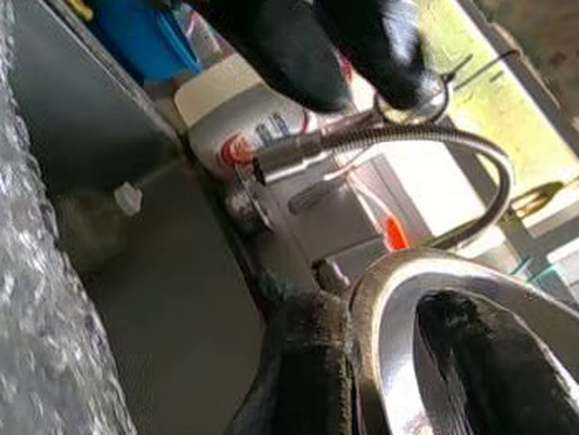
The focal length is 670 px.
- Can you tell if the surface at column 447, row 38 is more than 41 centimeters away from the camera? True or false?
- true
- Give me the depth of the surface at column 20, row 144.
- approximately 23.7 centimeters
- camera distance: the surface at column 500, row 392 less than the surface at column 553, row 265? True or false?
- true
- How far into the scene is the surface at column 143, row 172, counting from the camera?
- approximately 71.3 centimeters
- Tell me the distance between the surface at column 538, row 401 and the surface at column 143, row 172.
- approximately 67.5 centimeters
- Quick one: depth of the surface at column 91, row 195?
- approximately 66.7 centimeters
